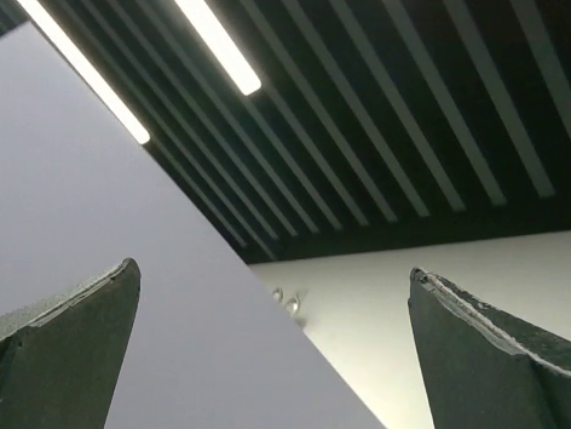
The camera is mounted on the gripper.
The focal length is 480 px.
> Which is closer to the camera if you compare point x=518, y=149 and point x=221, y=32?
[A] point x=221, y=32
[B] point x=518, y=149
B
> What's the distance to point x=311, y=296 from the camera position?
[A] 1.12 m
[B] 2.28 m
B
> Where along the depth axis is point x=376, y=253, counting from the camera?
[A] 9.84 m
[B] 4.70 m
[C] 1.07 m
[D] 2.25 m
D
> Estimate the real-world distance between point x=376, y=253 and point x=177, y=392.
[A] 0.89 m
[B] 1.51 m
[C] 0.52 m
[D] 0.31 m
B
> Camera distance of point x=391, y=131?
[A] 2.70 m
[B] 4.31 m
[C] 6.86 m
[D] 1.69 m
D
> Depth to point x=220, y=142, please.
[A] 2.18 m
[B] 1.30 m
A
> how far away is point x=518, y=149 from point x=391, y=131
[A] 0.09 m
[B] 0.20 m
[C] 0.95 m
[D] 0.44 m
D
